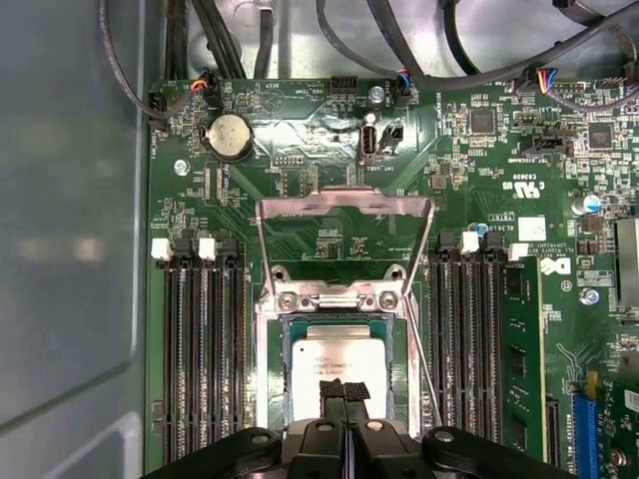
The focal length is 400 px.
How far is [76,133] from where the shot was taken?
0.138 m

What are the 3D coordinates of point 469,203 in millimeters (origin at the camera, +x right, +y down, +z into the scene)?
(72, -20, 190)

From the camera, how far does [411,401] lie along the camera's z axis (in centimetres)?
18.3

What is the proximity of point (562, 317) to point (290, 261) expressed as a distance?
133 millimetres

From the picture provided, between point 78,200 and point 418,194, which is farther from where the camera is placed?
point 418,194

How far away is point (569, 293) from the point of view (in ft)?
0.615

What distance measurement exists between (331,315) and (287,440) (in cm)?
7.7

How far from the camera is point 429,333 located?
184 millimetres

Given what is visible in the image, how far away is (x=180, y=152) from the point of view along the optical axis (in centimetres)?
19.1

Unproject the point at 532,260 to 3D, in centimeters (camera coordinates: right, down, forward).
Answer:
(8.6, 0.6, 15.9)

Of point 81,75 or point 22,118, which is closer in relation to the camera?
point 22,118

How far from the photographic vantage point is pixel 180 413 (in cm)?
18.1

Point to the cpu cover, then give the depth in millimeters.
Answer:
(344, 202), 131 millimeters

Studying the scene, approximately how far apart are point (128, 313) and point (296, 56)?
15.3cm

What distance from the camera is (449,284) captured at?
18.5 centimetres

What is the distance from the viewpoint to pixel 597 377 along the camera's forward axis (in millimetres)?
173

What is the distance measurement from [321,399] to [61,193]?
0.113 metres
